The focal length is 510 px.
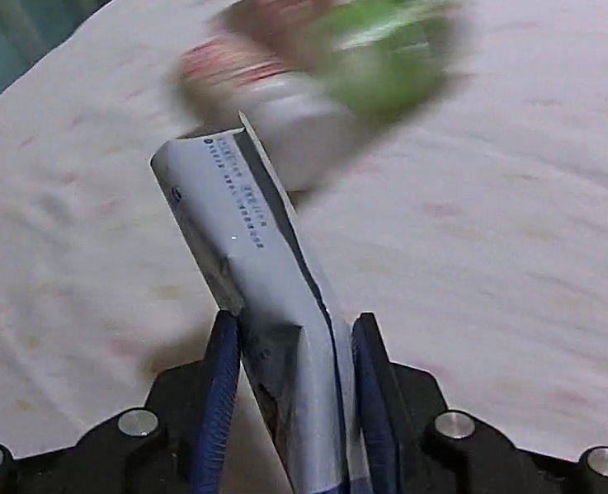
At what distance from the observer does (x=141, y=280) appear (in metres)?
0.215

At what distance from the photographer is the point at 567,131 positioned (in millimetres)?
207

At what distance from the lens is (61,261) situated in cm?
23.3

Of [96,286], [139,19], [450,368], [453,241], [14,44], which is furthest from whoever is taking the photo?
[14,44]

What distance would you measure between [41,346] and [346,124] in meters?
0.174

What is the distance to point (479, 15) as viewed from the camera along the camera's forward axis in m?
0.271

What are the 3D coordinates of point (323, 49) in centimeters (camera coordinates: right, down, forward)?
(0.9, -8.7, 21.3)

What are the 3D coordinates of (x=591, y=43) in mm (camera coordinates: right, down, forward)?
(164, -112, 237)

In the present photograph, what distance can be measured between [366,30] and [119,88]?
0.611 feet

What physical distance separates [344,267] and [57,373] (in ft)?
0.429

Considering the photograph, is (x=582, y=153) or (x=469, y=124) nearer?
(x=582, y=153)

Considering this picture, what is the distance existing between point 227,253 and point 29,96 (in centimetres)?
32.6

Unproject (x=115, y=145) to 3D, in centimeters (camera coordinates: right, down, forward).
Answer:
(-10.9, -5.8, 27.6)

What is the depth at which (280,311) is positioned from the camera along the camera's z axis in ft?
0.358

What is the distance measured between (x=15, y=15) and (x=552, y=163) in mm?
1027

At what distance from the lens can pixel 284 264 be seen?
0.114 metres

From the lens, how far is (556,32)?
249 millimetres

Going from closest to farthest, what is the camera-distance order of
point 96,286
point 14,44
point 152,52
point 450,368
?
1. point 450,368
2. point 96,286
3. point 152,52
4. point 14,44

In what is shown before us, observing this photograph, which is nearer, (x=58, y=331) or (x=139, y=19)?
(x=58, y=331)

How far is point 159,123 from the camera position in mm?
277

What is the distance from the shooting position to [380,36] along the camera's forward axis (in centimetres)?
20.2

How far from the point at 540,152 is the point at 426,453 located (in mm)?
171

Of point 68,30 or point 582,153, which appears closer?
point 582,153
